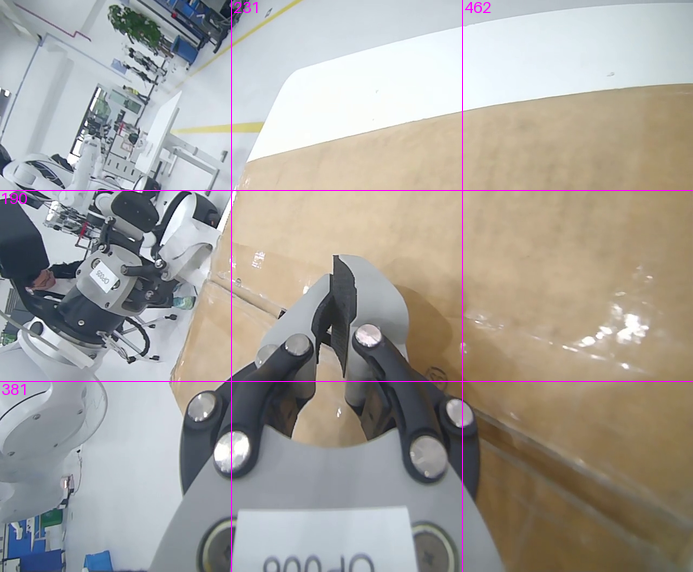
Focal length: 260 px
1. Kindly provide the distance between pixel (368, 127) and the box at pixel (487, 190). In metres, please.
0.359m.
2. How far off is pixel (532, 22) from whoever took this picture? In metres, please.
0.253m.
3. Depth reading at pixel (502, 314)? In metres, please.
0.081m.
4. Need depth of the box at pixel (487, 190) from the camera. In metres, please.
0.093m.
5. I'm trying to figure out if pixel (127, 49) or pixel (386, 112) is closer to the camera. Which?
Pixel (386, 112).
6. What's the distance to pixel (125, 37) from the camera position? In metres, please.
4.360m.
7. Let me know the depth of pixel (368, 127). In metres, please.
0.394m.
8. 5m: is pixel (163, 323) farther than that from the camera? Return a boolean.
False
